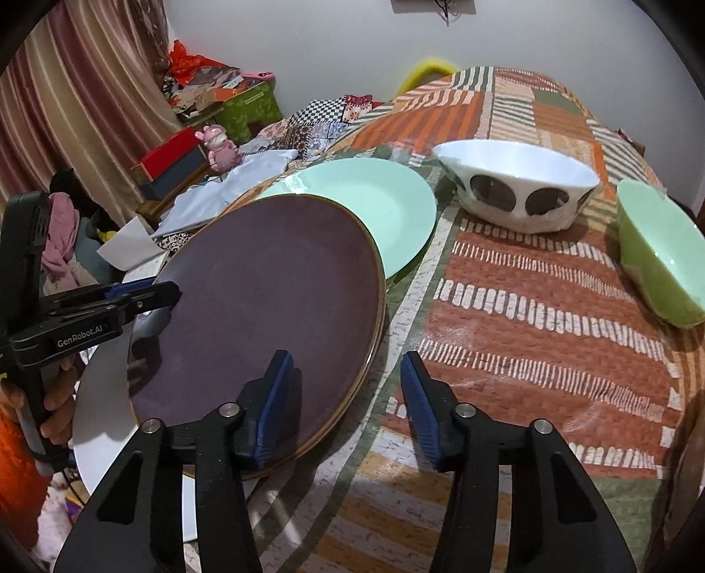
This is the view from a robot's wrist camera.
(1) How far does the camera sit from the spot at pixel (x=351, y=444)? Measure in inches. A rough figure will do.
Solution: 4 in
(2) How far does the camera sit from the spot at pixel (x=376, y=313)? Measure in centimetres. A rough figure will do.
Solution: 12 cm
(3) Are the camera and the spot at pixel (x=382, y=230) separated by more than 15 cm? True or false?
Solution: True
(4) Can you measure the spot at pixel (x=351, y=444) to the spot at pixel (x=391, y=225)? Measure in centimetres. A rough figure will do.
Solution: 16 cm
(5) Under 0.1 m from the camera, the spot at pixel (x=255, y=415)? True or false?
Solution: True
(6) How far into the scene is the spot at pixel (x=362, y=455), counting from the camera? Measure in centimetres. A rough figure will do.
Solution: 11 cm
